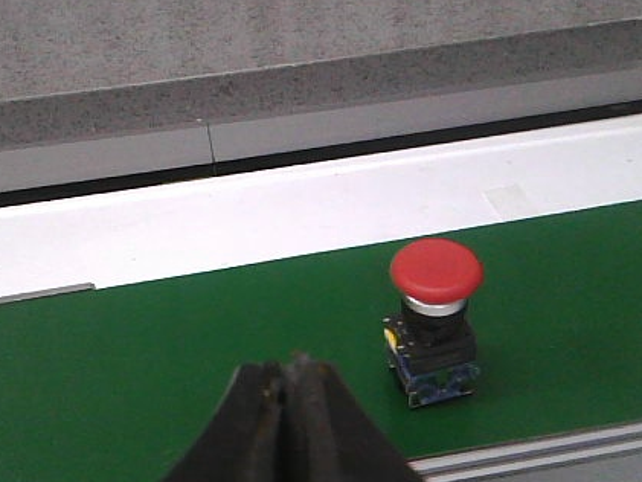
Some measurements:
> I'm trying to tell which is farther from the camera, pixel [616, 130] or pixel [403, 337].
Pixel [616, 130]
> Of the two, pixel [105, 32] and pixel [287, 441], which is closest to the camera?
Pixel [287, 441]
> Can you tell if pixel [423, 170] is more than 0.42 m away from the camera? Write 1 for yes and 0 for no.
1
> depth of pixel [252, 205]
0.605 m
